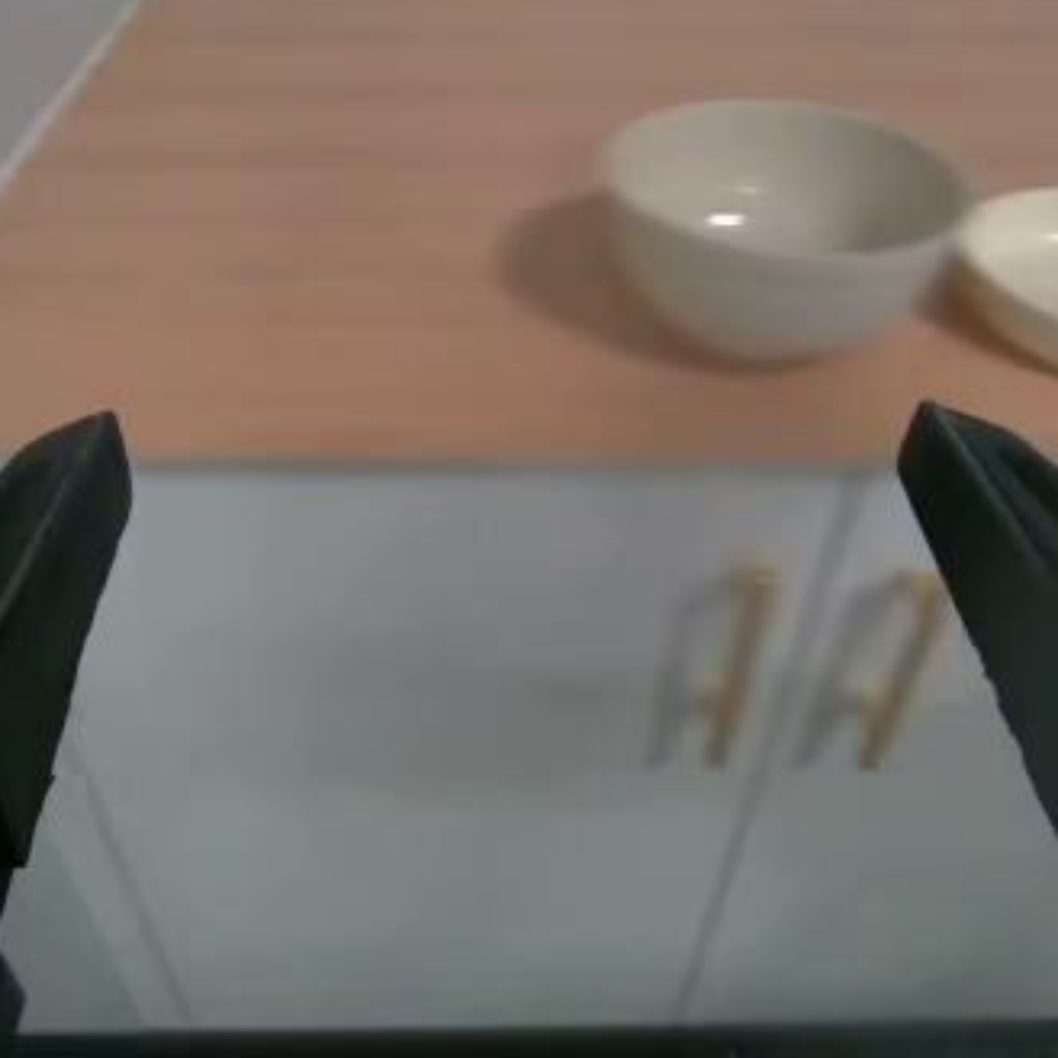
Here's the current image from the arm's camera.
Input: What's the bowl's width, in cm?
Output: Maybe 14.3 cm.
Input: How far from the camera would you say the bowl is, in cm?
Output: The depth is 47.2 cm.
